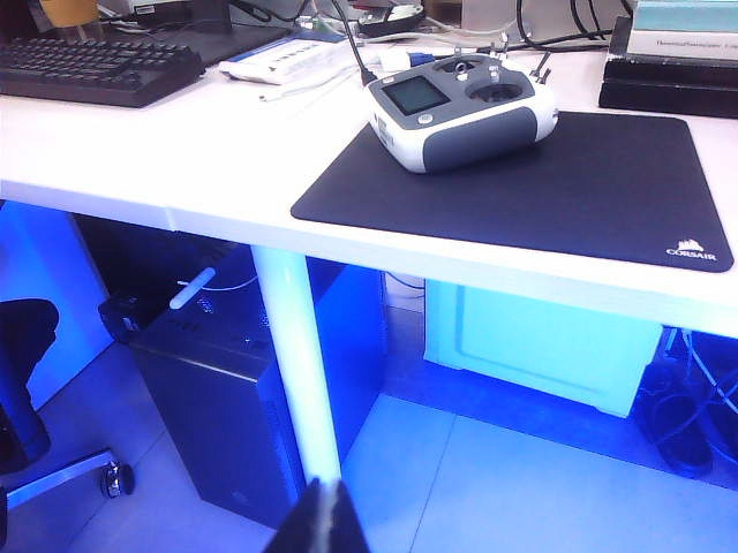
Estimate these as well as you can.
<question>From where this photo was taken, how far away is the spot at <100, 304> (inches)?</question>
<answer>About 56.3 in.</answer>
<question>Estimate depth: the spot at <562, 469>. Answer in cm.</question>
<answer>Approximately 105.4 cm.</answer>
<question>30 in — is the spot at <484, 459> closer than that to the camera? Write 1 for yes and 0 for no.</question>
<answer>0</answer>
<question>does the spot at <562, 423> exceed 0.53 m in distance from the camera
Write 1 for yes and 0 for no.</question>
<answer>1</answer>
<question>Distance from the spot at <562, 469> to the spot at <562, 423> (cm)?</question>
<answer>About 11.0 cm, straight-line.</answer>
